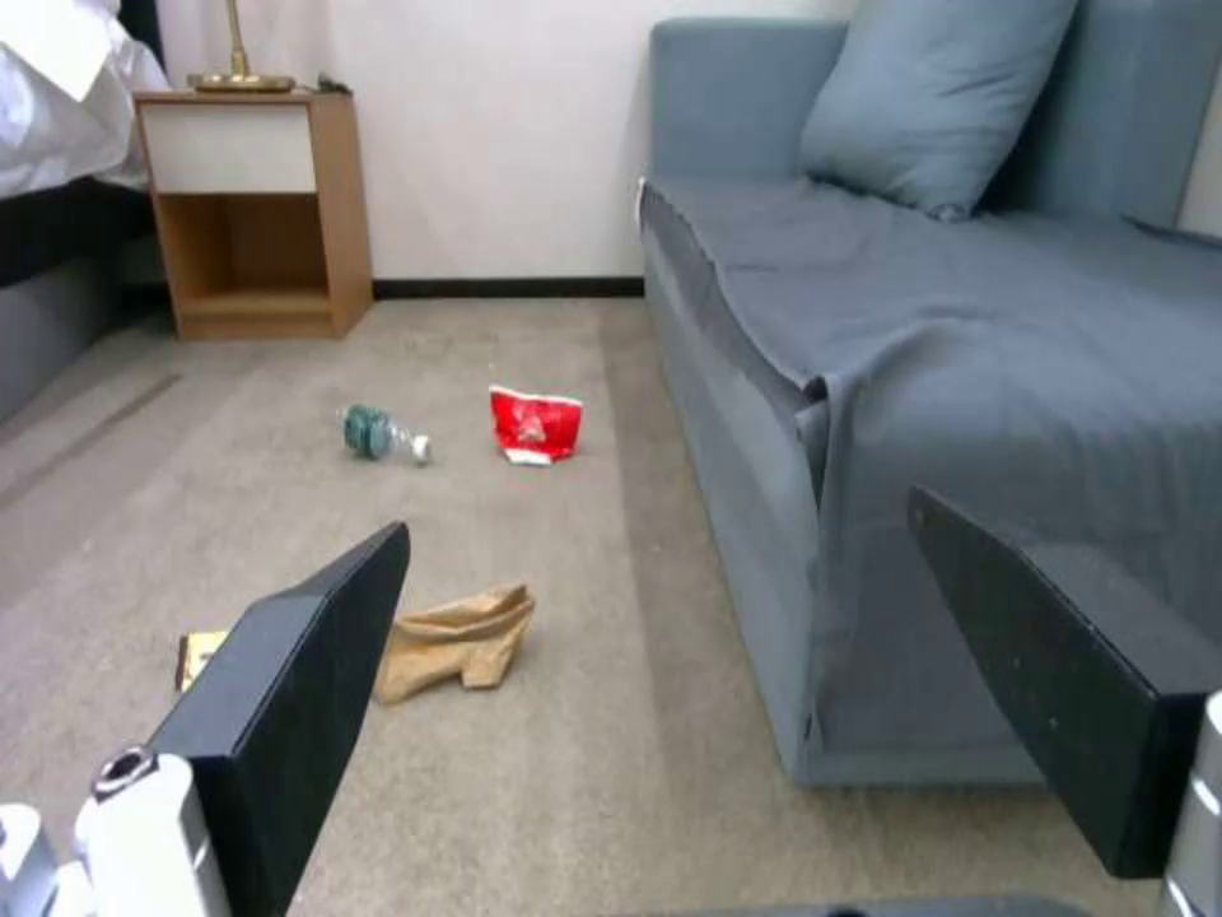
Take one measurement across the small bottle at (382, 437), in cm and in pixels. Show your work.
Physical size ~ 16.2 cm
Endpoints: (340, 424), (430, 452)
Size in pixels = sqrt((430 - 340)**2 + (452 - 424)**2) = 94 px
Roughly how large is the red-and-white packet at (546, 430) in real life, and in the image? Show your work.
Physical size ~ 14.5 cm
Endpoints: (494, 422), (576, 436)
Size in pixels = sqrt((576 - 494)**2 + (436 - 422)**2) = 83 px
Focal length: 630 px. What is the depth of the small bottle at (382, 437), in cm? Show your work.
Depth = focal length * physical size / size in pixels = 630 * 16.2 / 94 = 108.6 cm
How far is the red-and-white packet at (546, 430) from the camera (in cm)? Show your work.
Depth = focal length * physical size / size in pixels = 630 * 14.5 / 83 = 110.1 cm
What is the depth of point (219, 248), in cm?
169.1
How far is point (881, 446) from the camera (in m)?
0.399
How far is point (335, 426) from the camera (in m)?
1.191
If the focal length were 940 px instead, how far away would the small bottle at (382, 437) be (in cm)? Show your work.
Depth = focal length * physical size / size in pixels = 940 * 16.2 / 94 = 162.0 cm
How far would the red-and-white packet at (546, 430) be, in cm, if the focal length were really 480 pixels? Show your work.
Depth = focal length * physical size / size in pixels = 480 * 14.5 / 83 = 83.9 cm
